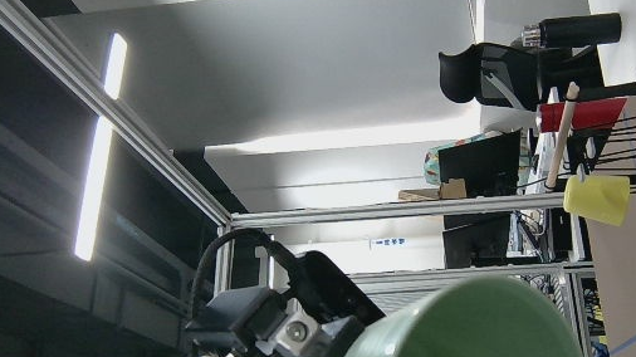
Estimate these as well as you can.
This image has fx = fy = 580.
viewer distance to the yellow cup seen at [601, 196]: 85.2 cm
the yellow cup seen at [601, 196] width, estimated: 6.4 cm
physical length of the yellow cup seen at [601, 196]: 9.1 cm
